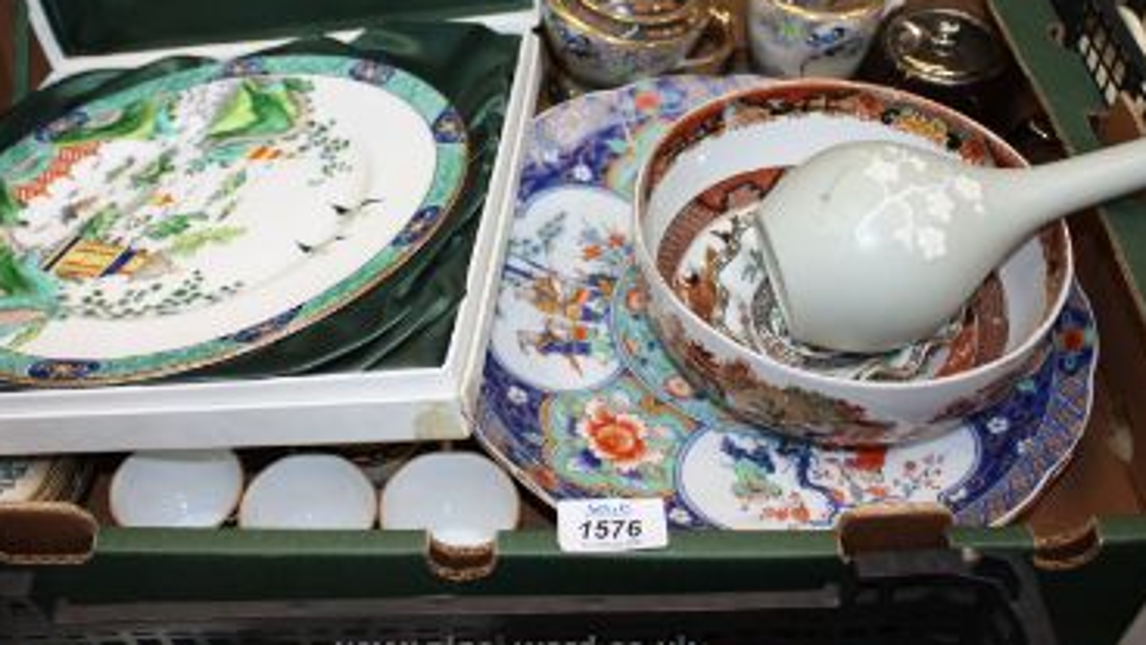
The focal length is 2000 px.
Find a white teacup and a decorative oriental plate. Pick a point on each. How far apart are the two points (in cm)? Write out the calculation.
White teacup: at (309, 496), depth ≈ 94.9 cm
Decorative oriental plate: at (652, 415), depth ≈ 94.9 cm
Difference across the image ≈ 16.7 cm
Depth difference = 94.9 − 94.9 = 0.0 cm
Total distance = √(difference across the image² + depth difference²) = √(16.7² + 0.0²) = 16.7 cm
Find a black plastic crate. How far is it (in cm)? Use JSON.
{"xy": [471, 627], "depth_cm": 84.6}
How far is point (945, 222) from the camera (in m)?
0.875
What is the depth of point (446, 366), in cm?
87.6
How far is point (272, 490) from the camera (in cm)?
95.1
